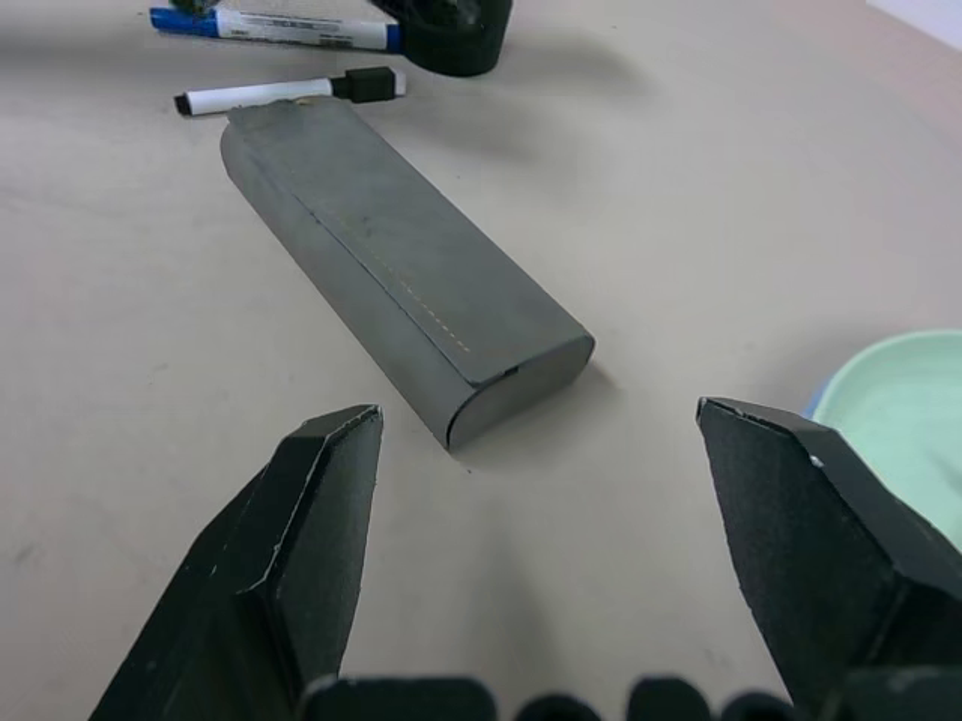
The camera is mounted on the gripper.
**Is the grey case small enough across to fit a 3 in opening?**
yes

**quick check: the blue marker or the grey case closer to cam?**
the grey case

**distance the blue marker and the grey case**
approximately 7.4 in

